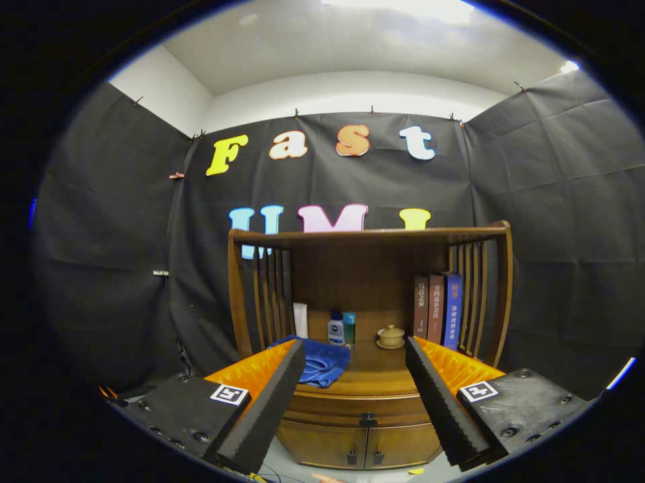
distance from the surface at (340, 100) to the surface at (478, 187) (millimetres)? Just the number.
1214
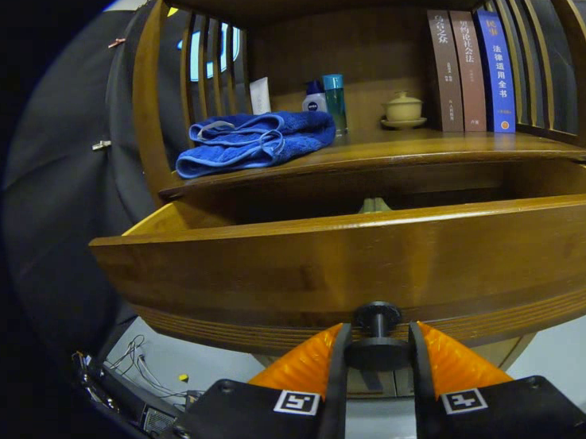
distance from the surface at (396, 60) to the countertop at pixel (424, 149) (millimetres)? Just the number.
373
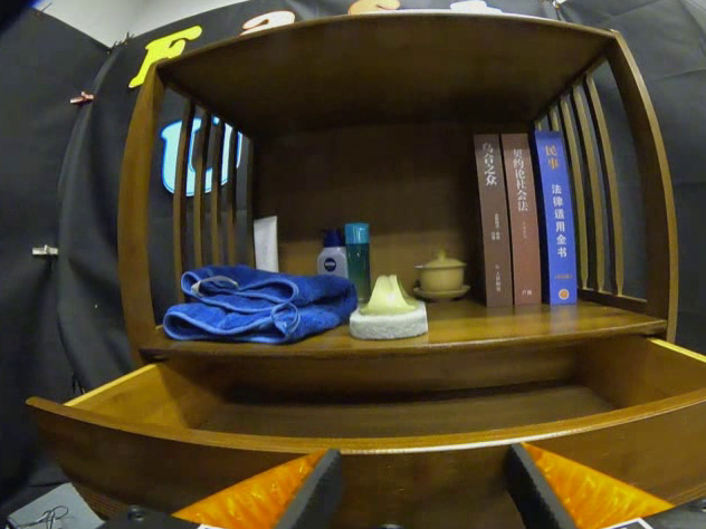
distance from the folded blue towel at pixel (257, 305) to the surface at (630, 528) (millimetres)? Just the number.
363
